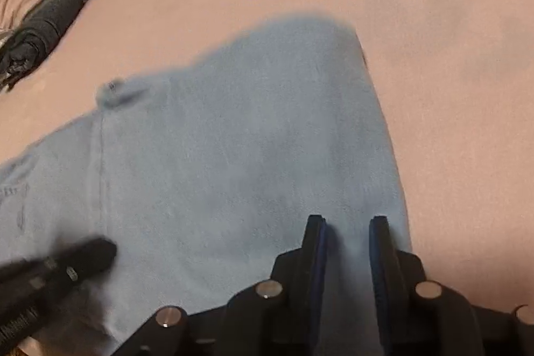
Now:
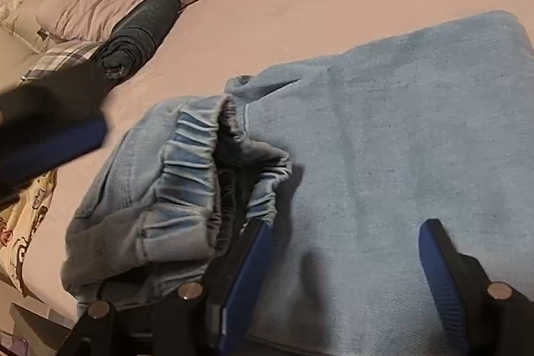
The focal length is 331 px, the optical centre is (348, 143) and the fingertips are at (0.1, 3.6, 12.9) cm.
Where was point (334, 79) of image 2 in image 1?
[175, 88]
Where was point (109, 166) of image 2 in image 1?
out of view
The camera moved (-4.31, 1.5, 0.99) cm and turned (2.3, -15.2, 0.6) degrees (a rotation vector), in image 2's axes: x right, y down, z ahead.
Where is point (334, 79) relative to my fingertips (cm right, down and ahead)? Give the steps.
Same point in image 1: (175, 88)
Lens distortion: too large to triangulate
Estimated depth: about 18.8 cm
Right of the camera = (x - centre x) * depth / focal length = (334 - 348) * 18.8 / 331 = -0.8 cm
Down from the camera = (y - centre y) * depth / focal length = (79 - 143) * 18.8 / 331 = -3.6 cm
From the fingertips = (right, down, depth) - fingertips = (-0.8, -3.6, 18.8) - (0.1, 3.6, 12.9) = (-0.9, -7.2, 5.9) cm
If I closed now, would that point be between the fingertips? no
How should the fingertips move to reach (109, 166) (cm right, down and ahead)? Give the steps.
Same point in image 1: out of view, so can't triangulate
Estimated depth: about 14.0 cm
Right of the camera: about -12.6 cm
Down from the camera: about 1.2 cm
From the fingertips = (right, down, depth) - fingertips = (-12.6, 1.2, 14.0) - (0.1, 3.6, 12.9) = (-12.7, -2.4, 1.1) cm
If I closed now, would that point be between the fingertips? no
